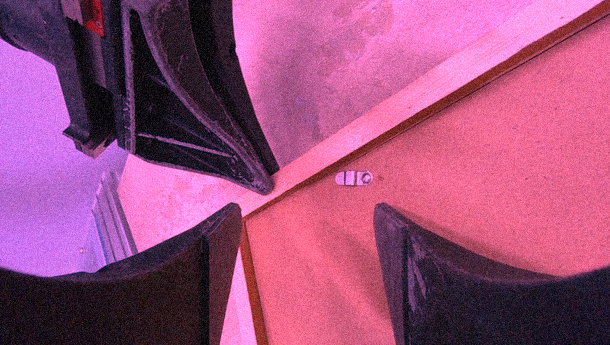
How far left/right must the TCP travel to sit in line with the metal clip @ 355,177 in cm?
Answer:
Right by 2.5 cm.
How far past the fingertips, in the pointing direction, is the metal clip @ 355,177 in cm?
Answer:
2.2 cm.
